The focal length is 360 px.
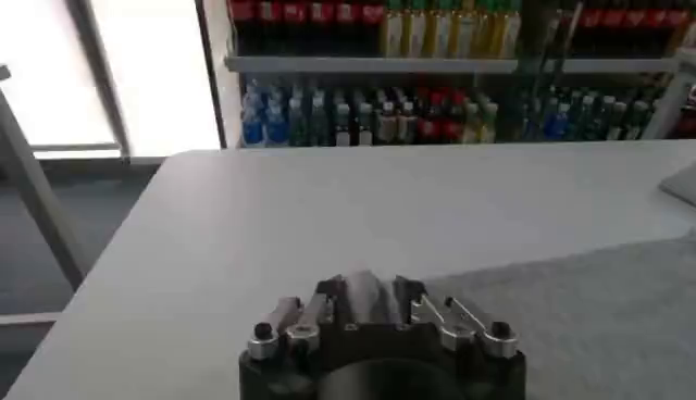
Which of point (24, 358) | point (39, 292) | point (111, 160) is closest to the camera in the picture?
point (24, 358)

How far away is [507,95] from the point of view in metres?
1.19

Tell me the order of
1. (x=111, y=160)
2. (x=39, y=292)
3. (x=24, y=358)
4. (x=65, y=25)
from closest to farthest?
(x=24, y=358) → (x=39, y=292) → (x=65, y=25) → (x=111, y=160)

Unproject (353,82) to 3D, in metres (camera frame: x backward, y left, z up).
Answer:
(-1.123, -0.016, 0.384)

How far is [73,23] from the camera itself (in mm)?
1453

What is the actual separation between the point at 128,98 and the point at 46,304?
1004mm

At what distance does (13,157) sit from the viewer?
2.314ft

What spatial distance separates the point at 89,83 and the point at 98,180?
0.46 meters

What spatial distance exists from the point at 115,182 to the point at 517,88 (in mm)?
1661

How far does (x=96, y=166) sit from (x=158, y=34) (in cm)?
68.3

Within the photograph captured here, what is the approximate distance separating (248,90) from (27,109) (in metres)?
1.35

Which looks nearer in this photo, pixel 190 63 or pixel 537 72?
pixel 537 72

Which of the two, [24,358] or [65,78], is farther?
[65,78]

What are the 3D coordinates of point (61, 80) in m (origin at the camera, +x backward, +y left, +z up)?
(-1.623, 1.312, 0.565)

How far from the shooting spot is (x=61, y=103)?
168.4 cm

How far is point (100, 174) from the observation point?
163.0cm

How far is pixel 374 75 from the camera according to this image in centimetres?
112.6

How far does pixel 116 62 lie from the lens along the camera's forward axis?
5.161ft

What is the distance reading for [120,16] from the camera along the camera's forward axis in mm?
1474

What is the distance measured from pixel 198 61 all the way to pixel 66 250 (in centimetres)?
111.9

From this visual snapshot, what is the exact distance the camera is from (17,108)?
168.1 cm

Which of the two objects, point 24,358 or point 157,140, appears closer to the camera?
point 24,358

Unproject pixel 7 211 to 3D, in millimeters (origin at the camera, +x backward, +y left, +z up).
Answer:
(-1410, 1351, -26)
